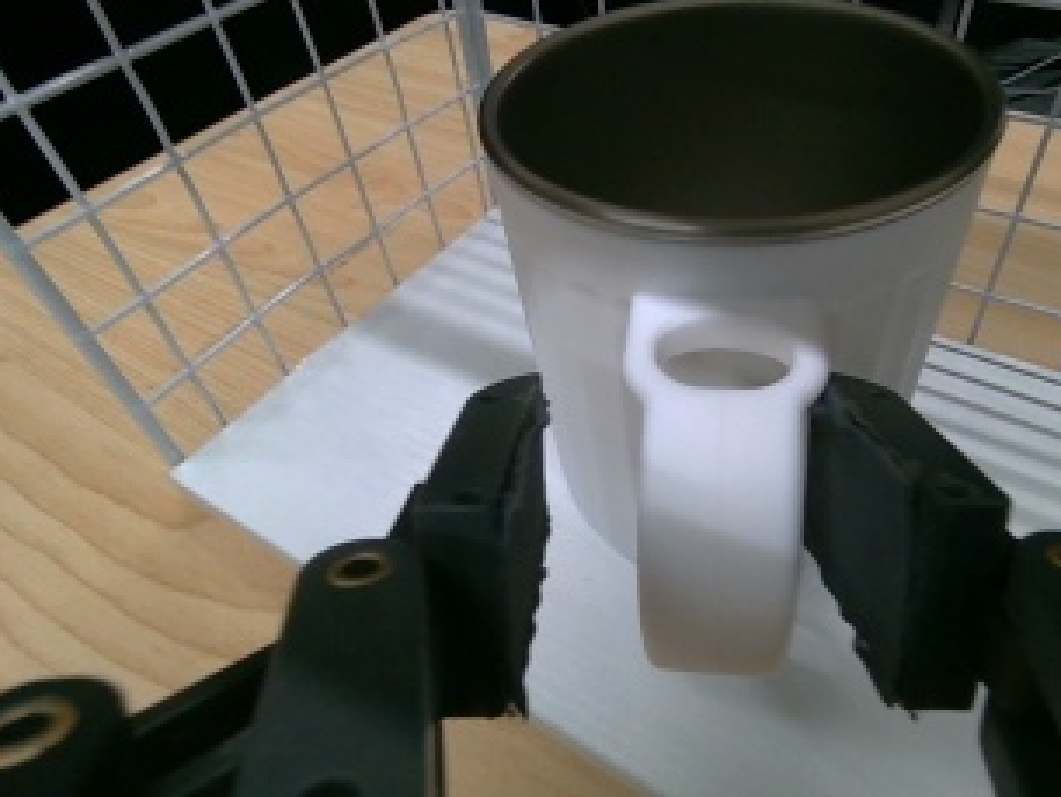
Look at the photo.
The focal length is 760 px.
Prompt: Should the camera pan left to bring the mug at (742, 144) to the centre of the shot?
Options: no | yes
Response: no

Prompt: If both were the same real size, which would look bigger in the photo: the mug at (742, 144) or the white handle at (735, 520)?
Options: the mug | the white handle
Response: the white handle

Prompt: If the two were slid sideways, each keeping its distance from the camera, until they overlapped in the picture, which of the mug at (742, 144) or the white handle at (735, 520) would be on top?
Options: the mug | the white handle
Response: the white handle

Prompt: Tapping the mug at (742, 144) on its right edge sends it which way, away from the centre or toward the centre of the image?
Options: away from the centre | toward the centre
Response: toward the centre

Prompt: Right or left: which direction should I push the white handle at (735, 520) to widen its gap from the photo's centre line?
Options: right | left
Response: right

